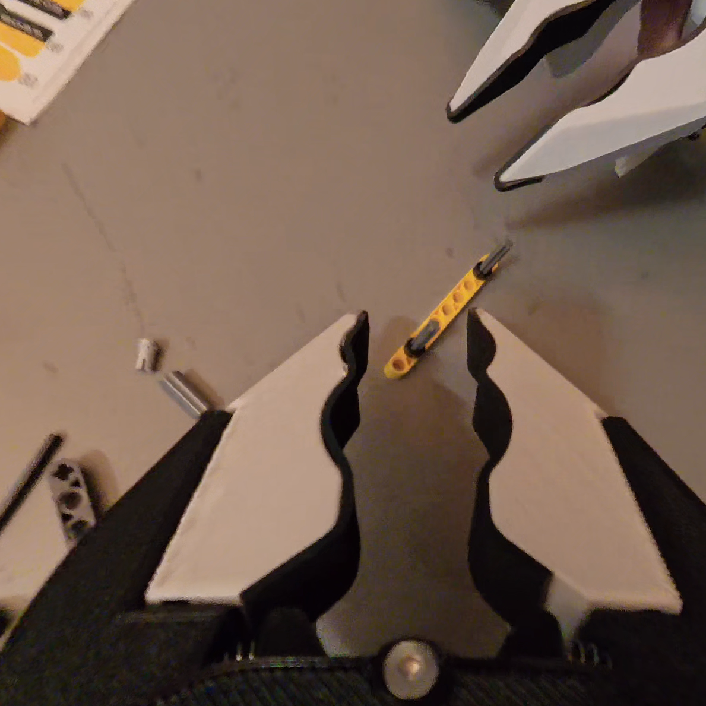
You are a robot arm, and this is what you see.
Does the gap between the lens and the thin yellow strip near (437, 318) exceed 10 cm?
Yes.
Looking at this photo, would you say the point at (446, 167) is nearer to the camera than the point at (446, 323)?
No.
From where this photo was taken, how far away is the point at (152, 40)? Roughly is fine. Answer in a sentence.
The camera is 21 cm from the point at (152, 40).
